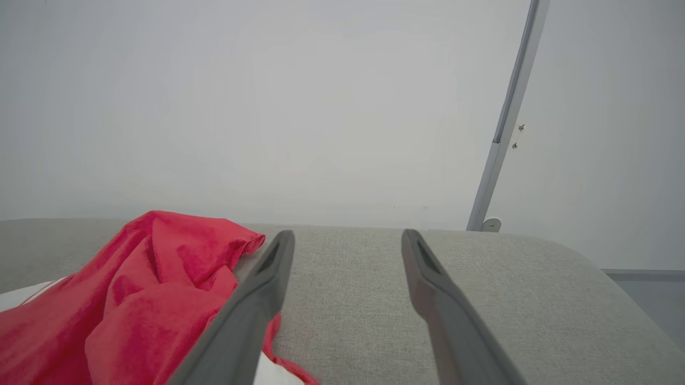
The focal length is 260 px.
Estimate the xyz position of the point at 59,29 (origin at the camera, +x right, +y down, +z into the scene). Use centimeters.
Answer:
(-48.5, -28.0, 42.9)

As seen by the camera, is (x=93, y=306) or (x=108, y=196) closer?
(x=93, y=306)

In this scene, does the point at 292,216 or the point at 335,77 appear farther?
the point at 292,216

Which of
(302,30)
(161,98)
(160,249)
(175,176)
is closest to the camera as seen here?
(160,249)

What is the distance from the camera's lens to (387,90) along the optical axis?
466 millimetres

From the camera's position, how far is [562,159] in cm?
58.0

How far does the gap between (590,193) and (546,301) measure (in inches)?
19.71

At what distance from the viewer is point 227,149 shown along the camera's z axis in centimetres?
52.3

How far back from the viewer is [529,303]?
28.9 cm

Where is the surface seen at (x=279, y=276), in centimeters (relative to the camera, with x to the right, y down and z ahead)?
(-2.1, 2.8, 9.0)

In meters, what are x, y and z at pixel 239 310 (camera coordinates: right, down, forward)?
(-0.029, 0.033, 0.074)

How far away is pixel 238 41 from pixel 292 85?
109mm

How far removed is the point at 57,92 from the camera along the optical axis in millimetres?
478

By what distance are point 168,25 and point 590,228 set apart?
101.7 cm

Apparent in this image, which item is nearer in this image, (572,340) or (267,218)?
(572,340)

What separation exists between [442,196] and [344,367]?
1.377ft

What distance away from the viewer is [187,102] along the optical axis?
483mm

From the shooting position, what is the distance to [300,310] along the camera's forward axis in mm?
273

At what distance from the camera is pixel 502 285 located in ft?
1.024

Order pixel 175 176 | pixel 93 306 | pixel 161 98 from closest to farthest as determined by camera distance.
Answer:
pixel 93 306 → pixel 161 98 → pixel 175 176

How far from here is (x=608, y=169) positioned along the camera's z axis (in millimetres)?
588

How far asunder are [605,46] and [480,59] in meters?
0.266

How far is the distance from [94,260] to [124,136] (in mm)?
339
